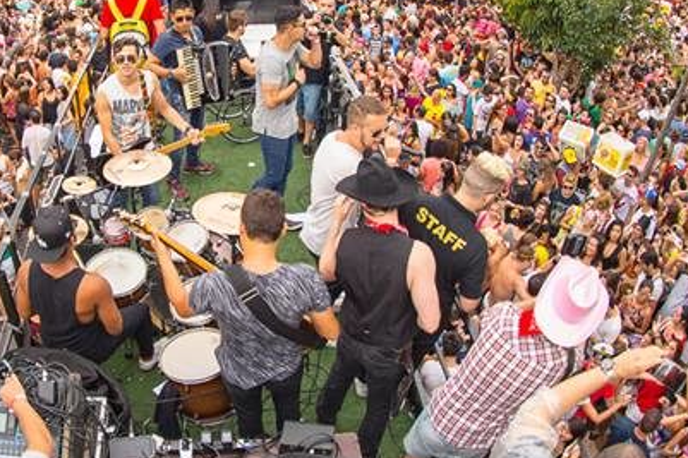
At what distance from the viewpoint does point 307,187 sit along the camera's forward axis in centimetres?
900

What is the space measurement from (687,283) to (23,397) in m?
6.84

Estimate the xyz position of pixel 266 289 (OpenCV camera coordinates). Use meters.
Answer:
(-0.40, 0.29, 4.09)

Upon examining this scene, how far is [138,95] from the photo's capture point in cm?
735

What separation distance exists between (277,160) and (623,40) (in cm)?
1187

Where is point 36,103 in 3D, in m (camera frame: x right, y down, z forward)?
(-4.70, -1.91, 11.76)

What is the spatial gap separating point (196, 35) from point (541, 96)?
6.17 meters

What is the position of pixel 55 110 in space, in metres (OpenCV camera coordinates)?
(-4.00, -1.64, 10.72)

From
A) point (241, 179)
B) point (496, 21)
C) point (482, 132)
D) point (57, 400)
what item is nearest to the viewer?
point (57, 400)

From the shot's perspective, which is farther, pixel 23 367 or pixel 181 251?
pixel 181 251

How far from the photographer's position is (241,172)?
897 cm

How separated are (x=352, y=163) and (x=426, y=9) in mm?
17379

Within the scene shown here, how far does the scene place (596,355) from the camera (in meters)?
6.96

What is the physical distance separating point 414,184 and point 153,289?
2246 millimetres

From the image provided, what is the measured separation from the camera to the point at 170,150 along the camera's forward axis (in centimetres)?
768

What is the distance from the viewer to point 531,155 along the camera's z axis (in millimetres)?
10831

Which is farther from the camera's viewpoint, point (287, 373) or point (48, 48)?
point (48, 48)

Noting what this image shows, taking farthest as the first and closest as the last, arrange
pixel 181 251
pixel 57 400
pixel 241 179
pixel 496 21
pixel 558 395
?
pixel 496 21 > pixel 241 179 > pixel 181 251 > pixel 57 400 > pixel 558 395

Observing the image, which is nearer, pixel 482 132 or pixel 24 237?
pixel 24 237

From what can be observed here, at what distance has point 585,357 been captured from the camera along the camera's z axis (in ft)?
23.9

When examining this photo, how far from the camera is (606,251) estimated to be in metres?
8.71

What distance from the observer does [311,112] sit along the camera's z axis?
30.6 feet

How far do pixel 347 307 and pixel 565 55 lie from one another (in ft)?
49.6
